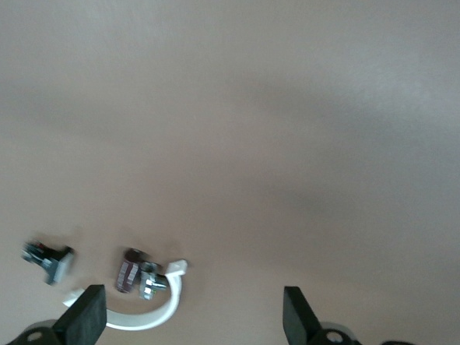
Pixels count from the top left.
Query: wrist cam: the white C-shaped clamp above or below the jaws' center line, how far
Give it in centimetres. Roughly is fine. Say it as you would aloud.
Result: down eighteen centimetres
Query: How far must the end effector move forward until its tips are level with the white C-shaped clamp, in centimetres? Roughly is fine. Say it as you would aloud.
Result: thirty centimetres
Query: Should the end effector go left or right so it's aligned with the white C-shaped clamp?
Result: left
